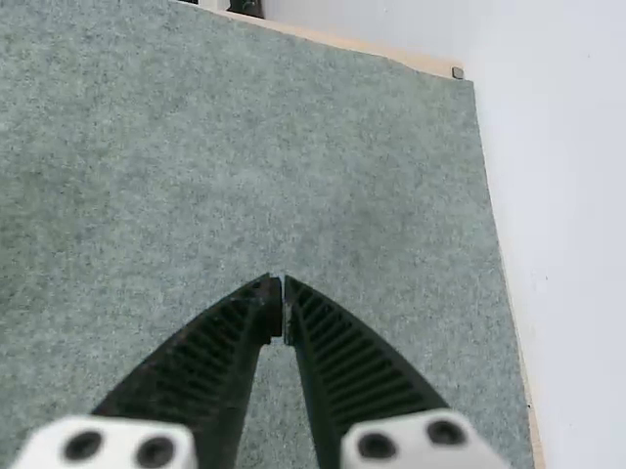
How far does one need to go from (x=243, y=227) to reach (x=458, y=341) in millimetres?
212

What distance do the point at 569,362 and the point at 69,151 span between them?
0.42m

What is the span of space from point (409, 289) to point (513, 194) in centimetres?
14.3

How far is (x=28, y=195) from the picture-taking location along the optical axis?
29.0 cm

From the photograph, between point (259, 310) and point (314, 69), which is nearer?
point (259, 310)

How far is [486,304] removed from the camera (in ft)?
1.35

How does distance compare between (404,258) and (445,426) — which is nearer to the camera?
(445,426)

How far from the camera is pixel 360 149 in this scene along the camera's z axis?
1.324ft

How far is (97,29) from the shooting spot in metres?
0.34

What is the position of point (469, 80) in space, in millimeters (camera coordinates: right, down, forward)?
(174, -160, 478)

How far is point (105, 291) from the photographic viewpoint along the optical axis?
0.960 feet

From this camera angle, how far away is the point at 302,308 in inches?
4.72

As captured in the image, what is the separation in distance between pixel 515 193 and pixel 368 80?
177 mm

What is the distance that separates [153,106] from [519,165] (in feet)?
1.08

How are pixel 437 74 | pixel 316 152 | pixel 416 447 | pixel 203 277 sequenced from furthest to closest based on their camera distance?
pixel 437 74 > pixel 316 152 > pixel 203 277 > pixel 416 447

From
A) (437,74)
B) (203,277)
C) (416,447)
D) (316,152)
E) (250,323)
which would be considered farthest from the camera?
(437,74)

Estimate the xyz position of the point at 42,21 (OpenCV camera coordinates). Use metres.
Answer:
(-0.193, -0.152, 0.324)

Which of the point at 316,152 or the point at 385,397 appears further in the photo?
the point at 316,152

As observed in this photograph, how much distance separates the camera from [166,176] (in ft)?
1.08

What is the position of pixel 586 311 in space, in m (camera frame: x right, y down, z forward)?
(0.224, 0.066, 0.358)

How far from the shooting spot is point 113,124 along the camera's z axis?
324 millimetres

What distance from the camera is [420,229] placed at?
0.41m

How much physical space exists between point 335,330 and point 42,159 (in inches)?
10.80
